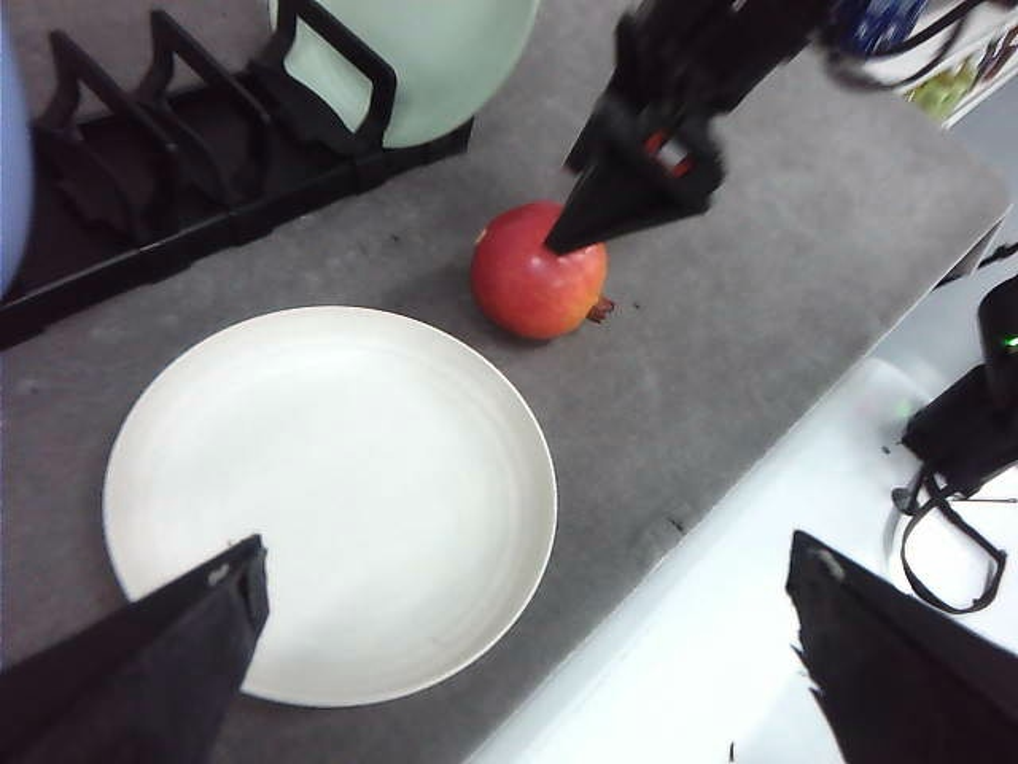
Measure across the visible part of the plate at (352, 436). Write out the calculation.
Physical span ≈ 20.0 cm
Edges: (169, 366), (501, 634)
Apparent span = √((501 - 169)² + (634 - 366)²) = 427 px
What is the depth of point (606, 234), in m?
0.37
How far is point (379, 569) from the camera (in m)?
0.34
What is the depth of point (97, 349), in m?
0.37
